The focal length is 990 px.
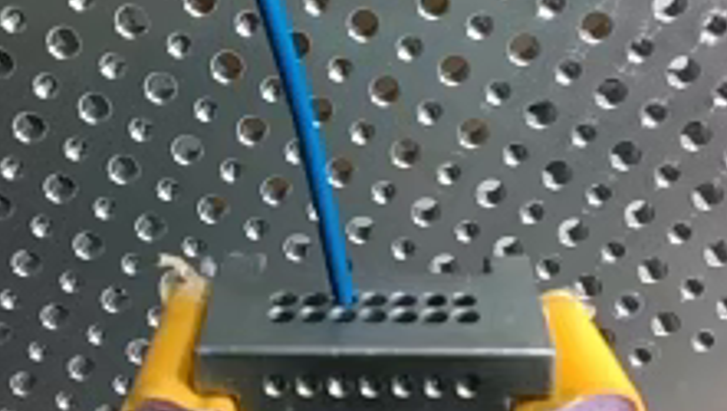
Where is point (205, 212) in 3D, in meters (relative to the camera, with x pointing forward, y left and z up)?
(0.297, 0.047, -0.002)

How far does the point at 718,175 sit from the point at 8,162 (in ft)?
0.678

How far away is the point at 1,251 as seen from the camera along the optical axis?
300 mm

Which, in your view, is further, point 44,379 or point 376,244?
point 44,379

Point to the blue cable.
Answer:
(277, 31)

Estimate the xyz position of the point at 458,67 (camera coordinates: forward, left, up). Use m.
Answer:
(0.281, -0.027, 0.039)

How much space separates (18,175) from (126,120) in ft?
0.124

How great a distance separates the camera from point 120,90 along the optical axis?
277mm

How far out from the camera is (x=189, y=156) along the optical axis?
289 millimetres

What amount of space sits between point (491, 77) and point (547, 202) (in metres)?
0.043

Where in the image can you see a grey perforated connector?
(373, 323)

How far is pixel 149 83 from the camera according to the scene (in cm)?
27.7

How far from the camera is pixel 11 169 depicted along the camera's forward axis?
28.9 centimetres

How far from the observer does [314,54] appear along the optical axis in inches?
10.71

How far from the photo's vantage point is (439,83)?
0.905ft

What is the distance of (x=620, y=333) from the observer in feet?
1.026

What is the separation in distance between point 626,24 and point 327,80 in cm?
8.3
